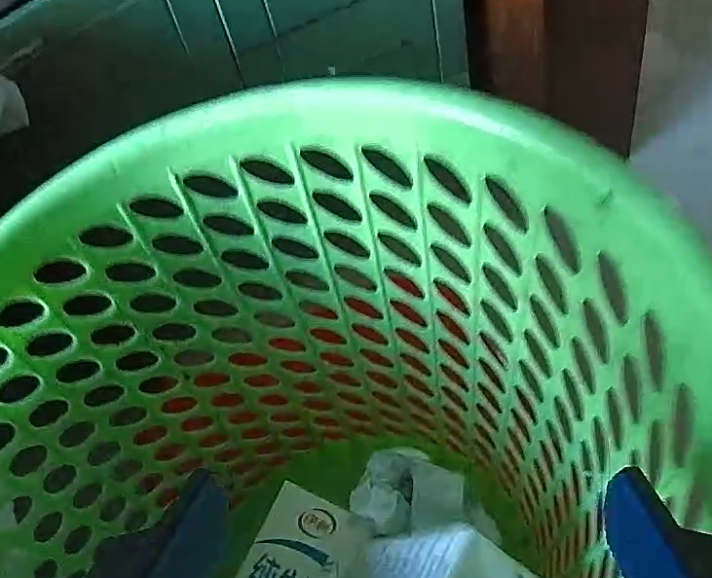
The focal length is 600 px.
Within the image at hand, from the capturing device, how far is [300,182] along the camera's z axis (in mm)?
224

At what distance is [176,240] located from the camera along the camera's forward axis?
23.6 cm

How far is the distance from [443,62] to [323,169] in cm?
82.8

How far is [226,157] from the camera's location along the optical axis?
21.6 cm

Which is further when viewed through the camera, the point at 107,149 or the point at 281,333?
the point at 281,333

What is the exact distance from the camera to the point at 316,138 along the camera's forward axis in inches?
8.28

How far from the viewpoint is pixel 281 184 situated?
8.91 inches

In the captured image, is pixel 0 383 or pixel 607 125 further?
pixel 607 125

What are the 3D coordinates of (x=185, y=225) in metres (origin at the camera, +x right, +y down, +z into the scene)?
(-0.068, -0.026, 0.231)

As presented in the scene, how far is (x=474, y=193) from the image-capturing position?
19.5 cm

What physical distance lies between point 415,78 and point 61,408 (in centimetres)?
85.9

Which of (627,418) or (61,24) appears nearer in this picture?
(627,418)

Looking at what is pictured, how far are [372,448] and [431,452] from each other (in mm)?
35

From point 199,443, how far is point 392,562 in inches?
4.87

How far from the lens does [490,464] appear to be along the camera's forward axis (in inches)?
12.17

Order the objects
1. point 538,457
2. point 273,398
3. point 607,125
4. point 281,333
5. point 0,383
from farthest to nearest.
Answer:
point 607,125 → point 273,398 → point 281,333 → point 538,457 → point 0,383

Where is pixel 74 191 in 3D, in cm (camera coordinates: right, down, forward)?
(-10.6, -3.8, 20.7)

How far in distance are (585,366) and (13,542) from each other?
8.92 inches

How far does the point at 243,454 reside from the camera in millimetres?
324

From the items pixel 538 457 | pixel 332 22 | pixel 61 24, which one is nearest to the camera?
pixel 538 457

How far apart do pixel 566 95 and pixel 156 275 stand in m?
0.927

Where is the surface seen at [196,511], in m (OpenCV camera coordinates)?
(-0.028, 0.038, 0.097)

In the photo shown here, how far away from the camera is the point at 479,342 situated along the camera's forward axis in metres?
0.248
